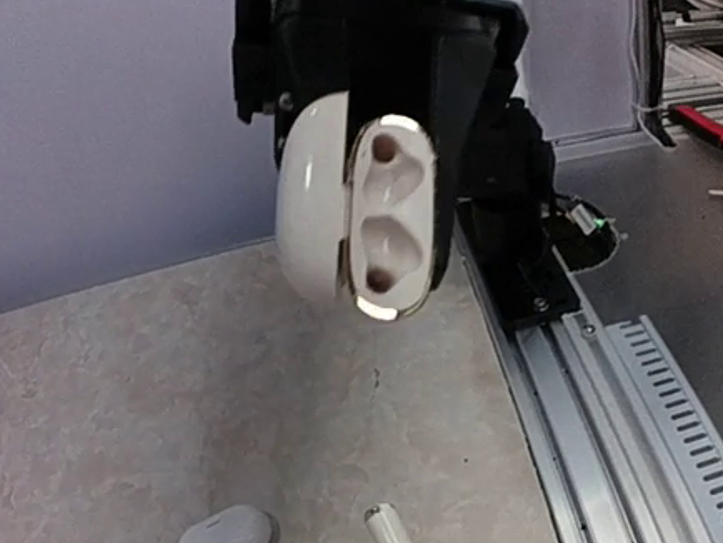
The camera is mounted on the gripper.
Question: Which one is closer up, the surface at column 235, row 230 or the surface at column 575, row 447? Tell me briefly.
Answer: It's the surface at column 575, row 447.

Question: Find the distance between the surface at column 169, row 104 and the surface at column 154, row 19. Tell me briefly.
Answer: Best guess: 10.4 cm.

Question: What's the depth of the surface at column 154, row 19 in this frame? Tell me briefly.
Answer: 59.1 cm from the camera.

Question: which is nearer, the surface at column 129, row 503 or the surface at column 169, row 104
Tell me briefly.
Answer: It looks like the surface at column 129, row 503 is nearer.

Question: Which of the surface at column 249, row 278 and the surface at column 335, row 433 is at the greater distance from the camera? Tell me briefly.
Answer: Farther: the surface at column 249, row 278

